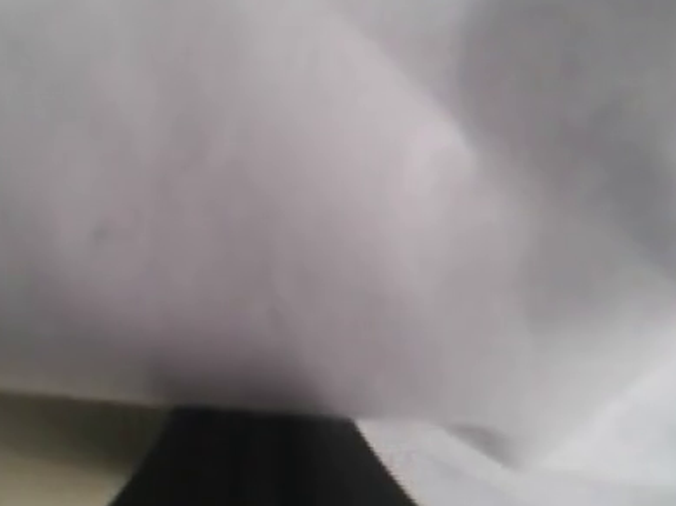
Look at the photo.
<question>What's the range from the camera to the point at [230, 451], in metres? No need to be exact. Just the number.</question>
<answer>0.09</answer>
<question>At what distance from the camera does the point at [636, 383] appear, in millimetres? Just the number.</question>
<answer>163</answer>
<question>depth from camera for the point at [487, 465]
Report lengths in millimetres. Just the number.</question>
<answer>152</answer>
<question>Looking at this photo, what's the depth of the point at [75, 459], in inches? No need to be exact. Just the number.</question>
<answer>5</answer>
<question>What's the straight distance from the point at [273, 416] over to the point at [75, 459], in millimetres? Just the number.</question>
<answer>38</answer>
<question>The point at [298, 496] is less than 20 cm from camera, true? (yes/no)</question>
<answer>yes</answer>
